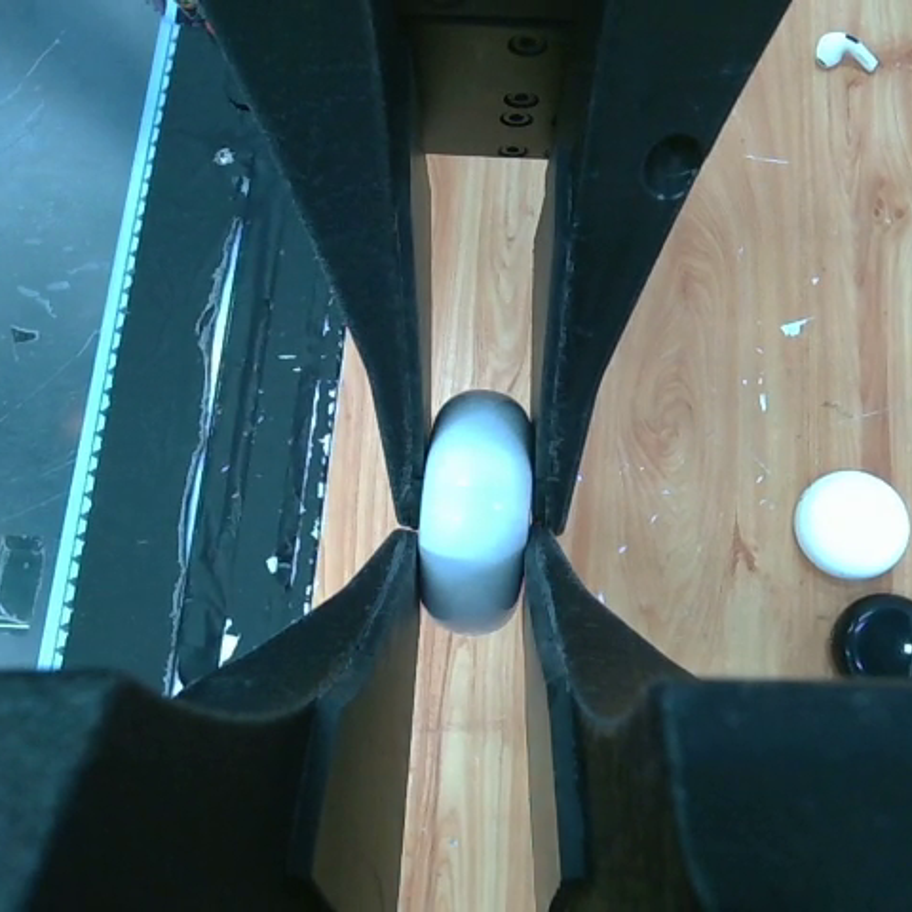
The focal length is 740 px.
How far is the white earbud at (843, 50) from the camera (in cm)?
39.7
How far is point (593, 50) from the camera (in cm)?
8.7
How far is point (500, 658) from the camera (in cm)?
34.5
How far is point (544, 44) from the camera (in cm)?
11.2
